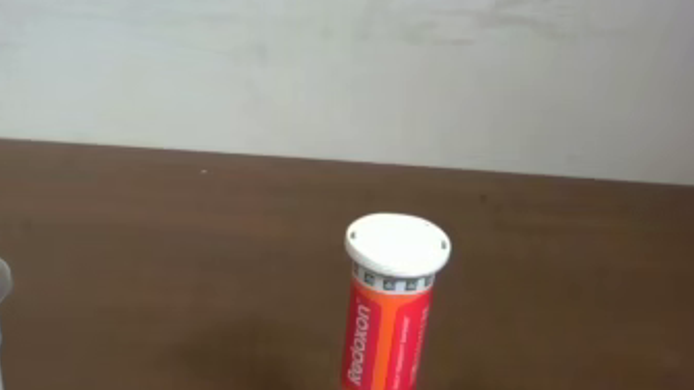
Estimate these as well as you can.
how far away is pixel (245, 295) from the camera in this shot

42.3 centimeters

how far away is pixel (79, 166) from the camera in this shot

56.6 centimeters

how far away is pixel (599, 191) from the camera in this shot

60.8 centimeters

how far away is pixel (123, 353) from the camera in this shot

36.0 centimeters

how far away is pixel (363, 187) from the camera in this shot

57.8 centimeters

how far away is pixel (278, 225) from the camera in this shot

50.7 centimeters

